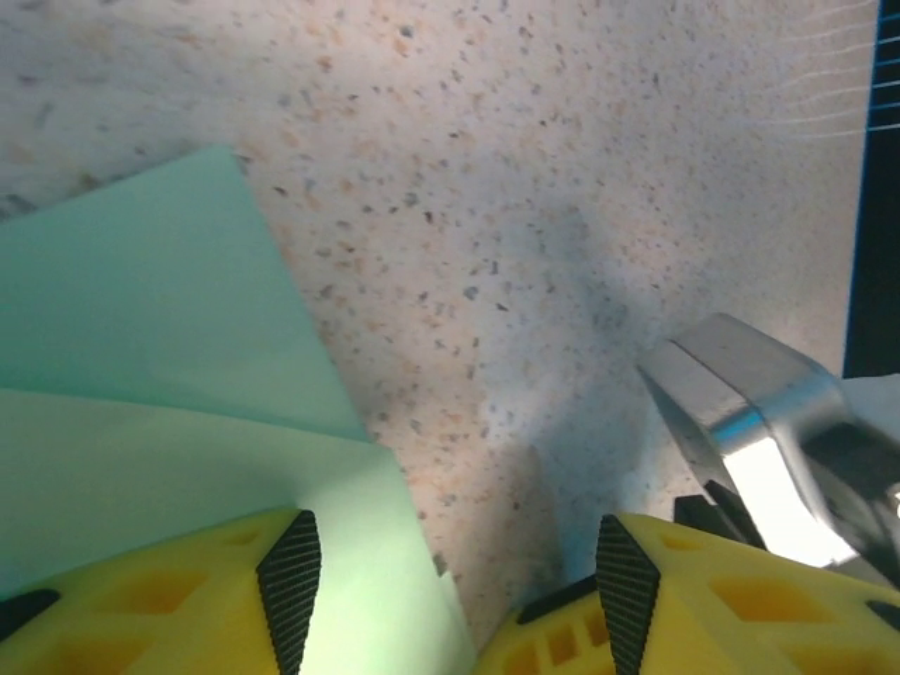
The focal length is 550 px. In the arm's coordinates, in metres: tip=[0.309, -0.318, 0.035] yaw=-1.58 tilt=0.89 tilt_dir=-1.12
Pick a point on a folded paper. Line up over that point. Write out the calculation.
Folded paper: at (141, 353)
Going straight down, the gripper lands at: (365, 496)
Gap right in the picture ~ -0.039 m
Gap up in the picture ~ 0.034 m
Picture right, in the arm's axes = (cos(yaw), sin(yaw)) = (cos(-1.58), sin(-1.58)) = (-0.009, -1.000)
Picture up, in the arm's axes = (-sin(yaw), cos(yaw)) = (1.000, -0.009)
Move = gap right * picture right + gap up * picture up = -0.039 * (-0.009, -1.000) + 0.034 * (1.000, -0.009) = (0.034, 0.039) m
Target = tip + move = (0.309, -0.318) + (0.034, 0.039) = (0.343, -0.279) m
Length of the move = sqrt(0.034**2 + 0.039**2) = 0.052 m
Lined up before the move (within 0.02 m)? 0.052 >= 0.02, so no
